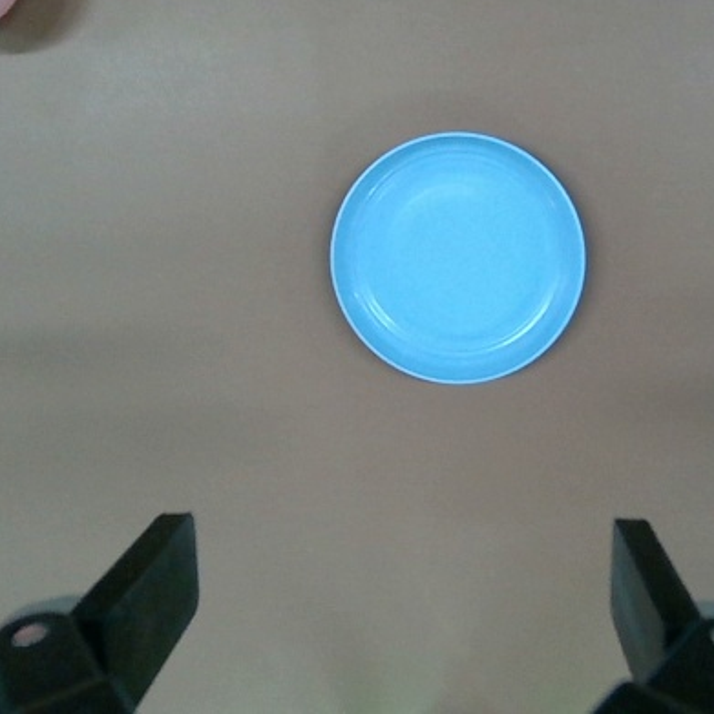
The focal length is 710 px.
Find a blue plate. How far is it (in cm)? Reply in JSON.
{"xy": [459, 256], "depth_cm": 57.5}
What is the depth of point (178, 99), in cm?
56.8
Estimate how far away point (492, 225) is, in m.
0.57
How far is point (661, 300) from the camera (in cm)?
57.9
